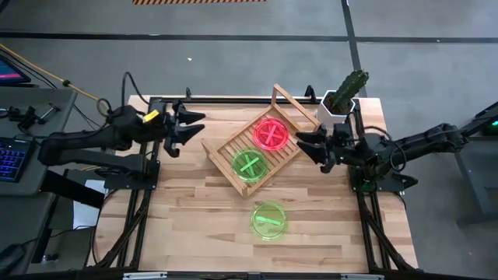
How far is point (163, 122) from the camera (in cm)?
64.2
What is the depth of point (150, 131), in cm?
66.5
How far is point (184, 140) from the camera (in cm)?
67.7
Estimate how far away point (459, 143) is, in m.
0.725
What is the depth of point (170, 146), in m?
0.612
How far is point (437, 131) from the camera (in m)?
0.708
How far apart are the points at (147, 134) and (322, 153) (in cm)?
47.7
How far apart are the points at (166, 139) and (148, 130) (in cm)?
8.7
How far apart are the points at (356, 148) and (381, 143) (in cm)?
6.3
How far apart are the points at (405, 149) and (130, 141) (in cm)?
79.0
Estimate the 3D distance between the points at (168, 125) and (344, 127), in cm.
47.6
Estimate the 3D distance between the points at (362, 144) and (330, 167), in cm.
11.2
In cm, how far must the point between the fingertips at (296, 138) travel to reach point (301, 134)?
2.7
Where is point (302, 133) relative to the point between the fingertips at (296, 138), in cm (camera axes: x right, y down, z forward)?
1.9, -1.4, 1.6
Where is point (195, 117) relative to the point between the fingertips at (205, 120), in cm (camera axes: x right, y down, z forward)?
-2.9, -1.2, 1.5
